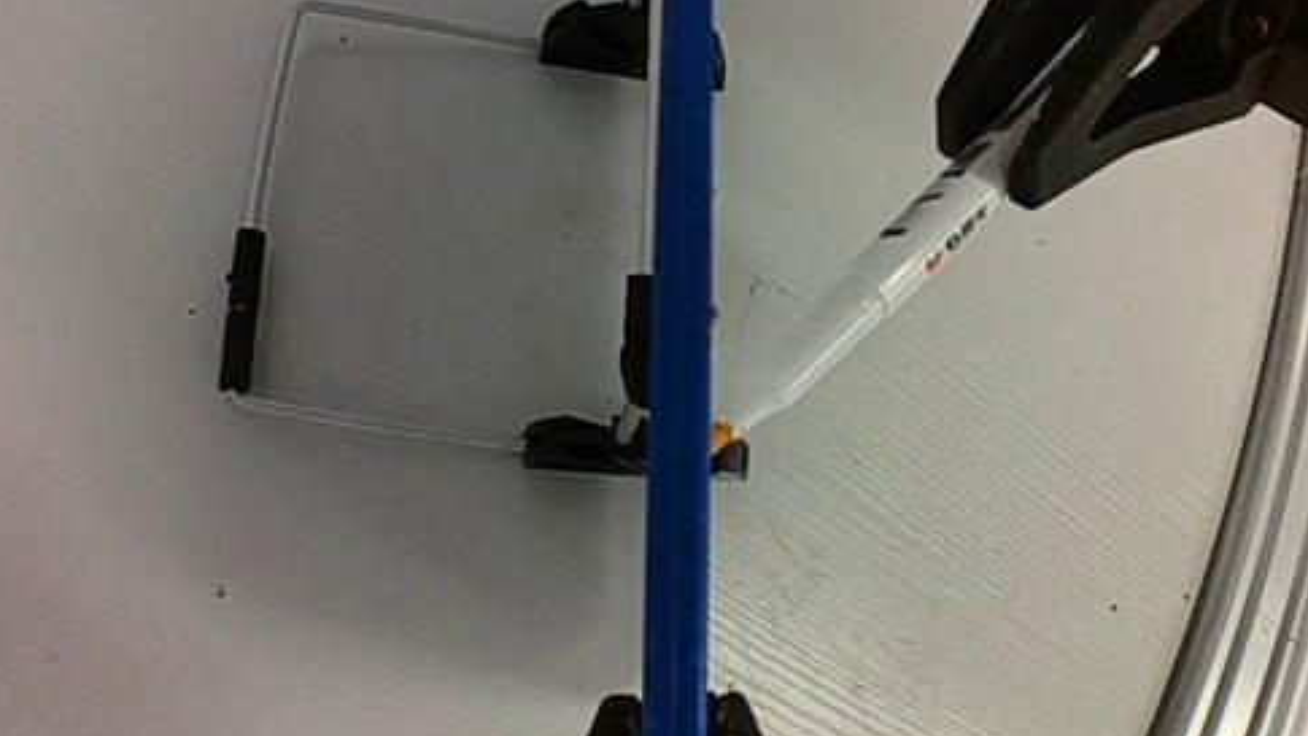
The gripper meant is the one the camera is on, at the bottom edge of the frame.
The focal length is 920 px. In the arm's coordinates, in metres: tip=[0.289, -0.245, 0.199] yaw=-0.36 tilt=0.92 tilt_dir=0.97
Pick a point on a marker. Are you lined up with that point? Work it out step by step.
Marker: pixel (926, 235)
Where the gripper would land if it went straight down: (504, 677)
Error right in the picture ≈ 0.039 m
Error up in the picture ≈ 0.068 m
Picture right, in the arm's axes = (cos(yaw), sin(yaw)) = (cos(-0.36), sin(-0.36)) = (0.936, -0.352)
Picture up, in the arm's axes = (-sin(yaw), cos(yaw)) = (0.352, 0.936)
Move = error right × picture right + error up × picture up = 0.039 × (0.936, -0.352) + 0.068 × (0.352, 0.936) = (0.060, 0.050) m
New position = tip + move = (0.289, -0.245) + (0.060, 0.050) = (0.349, -0.195) m
Length of the move = √(0.060² + 0.050²) = 0.078 m
Lined up (within 0.02 m)? 0.078 ≥ 0.02, so no
